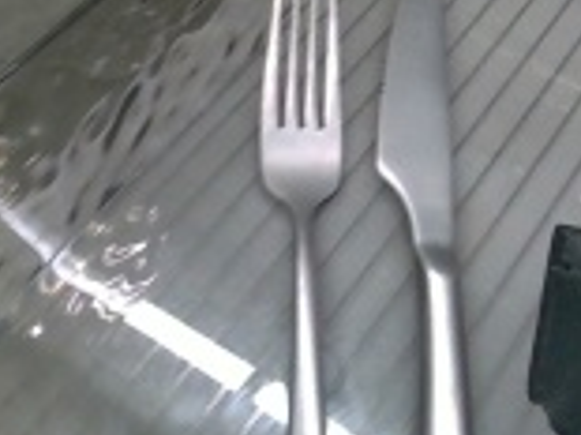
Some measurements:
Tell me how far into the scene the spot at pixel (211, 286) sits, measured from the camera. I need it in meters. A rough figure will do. 0.22 meters
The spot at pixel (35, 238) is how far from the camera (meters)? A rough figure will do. 0.21 meters
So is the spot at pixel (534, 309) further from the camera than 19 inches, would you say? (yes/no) no
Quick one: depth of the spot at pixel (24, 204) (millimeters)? 192 millimeters
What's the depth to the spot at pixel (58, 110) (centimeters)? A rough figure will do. 18 centimeters
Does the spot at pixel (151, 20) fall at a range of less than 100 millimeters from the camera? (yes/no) no
